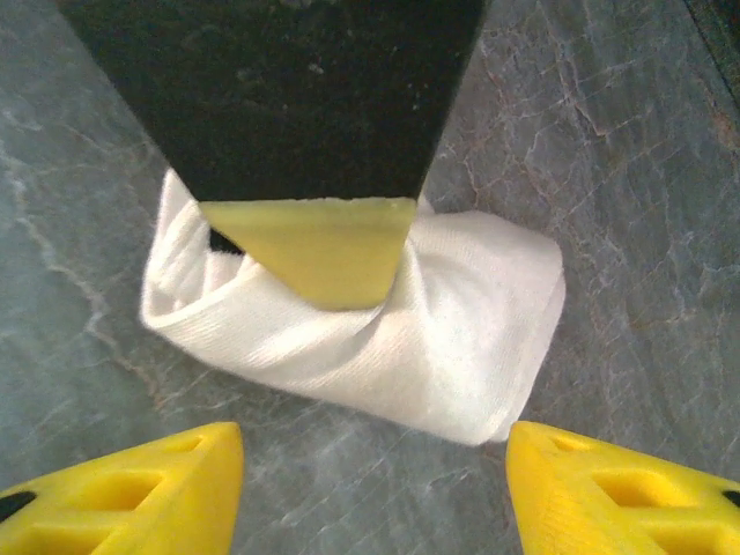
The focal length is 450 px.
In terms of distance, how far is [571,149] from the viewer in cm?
16.8

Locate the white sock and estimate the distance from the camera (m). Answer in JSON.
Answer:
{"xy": [451, 330], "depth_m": 0.105}

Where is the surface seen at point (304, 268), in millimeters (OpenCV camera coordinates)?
(-13, -1, 83)

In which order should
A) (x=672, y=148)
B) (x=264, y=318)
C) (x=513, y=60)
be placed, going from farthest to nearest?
(x=672, y=148)
(x=513, y=60)
(x=264, y=318)

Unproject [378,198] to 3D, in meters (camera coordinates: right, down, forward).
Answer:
(0.001, -0.011, 0.066)

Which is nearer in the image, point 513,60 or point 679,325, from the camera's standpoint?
point 513,60

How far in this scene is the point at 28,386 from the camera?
10.7 centimetres

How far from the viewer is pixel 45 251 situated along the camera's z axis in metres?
0.108

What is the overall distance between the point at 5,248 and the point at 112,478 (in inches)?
2.69

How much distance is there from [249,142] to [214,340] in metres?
0.051

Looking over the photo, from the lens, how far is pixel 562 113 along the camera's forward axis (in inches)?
6.52

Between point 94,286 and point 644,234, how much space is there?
0.195m

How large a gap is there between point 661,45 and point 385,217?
0.186 metres

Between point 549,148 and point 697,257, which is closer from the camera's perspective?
point 549,148

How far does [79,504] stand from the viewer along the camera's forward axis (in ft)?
0.214

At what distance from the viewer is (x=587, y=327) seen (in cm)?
17.3

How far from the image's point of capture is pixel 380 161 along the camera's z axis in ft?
0.201

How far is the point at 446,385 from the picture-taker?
0.106 m
